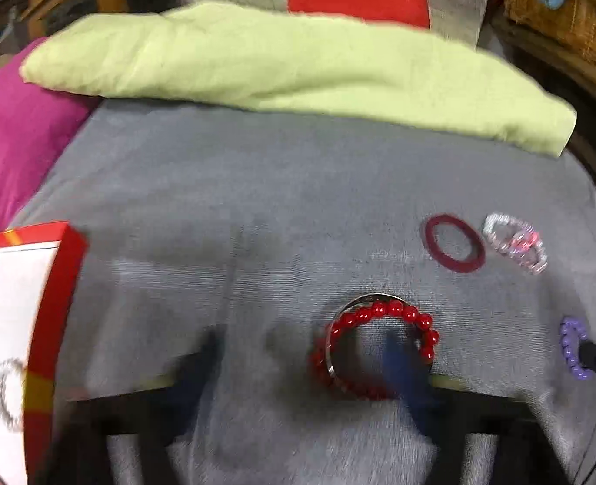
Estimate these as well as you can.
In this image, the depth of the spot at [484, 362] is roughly 12.4 cm.
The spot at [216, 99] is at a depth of 27.8 cm.
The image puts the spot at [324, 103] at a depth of 27.9 cm.
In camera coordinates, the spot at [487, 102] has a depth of 25.8 cm.
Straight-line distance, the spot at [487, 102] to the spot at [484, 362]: 33.0 cm.
